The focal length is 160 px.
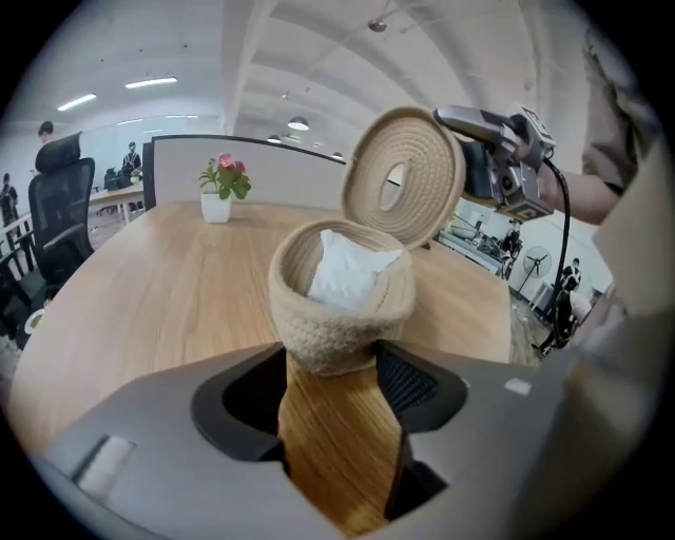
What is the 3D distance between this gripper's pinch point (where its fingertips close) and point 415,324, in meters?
0.12

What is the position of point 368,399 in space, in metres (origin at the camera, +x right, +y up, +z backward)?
(0.026, -0.097, -0.096)

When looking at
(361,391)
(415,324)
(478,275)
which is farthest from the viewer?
(478,275)

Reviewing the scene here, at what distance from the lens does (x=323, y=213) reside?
64.0 cm

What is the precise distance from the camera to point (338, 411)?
0.278 feet

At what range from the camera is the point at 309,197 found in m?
0.70

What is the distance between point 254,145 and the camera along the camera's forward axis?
469mm

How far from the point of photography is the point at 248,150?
0.47 m

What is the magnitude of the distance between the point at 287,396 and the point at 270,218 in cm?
43.1

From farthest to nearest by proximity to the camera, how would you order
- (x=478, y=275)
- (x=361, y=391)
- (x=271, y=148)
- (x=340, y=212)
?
(x=340, y=212) → (x=271, y=148) → (x=478, y=275) → (x=361, y=391)

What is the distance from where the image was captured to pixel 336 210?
794 mm

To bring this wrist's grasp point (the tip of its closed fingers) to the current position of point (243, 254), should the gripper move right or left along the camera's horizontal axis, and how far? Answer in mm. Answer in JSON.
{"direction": "left", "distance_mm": 148}

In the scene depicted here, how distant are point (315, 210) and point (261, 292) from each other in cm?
58.1

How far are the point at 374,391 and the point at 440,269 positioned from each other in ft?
1.30

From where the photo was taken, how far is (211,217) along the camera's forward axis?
11.81 inches

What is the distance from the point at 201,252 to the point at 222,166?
0.688 ft

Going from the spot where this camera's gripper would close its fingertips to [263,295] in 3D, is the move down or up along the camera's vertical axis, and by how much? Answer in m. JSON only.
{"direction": "up", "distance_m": 0.022}

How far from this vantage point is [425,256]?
45.4 cm

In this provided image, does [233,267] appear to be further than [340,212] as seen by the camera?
No

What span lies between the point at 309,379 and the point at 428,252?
0.56 meters

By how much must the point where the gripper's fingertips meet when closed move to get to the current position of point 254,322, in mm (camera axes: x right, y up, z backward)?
(-80, 3, -24)

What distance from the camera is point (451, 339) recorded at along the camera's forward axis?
0.17m

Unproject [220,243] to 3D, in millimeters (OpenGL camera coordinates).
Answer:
(-195, 43, -241)

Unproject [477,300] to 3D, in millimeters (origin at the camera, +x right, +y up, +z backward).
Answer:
(316, -71, -277)

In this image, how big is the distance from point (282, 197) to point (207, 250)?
0.50m

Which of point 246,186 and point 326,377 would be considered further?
point 246,186

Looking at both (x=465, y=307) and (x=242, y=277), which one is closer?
(x=242, y=277)
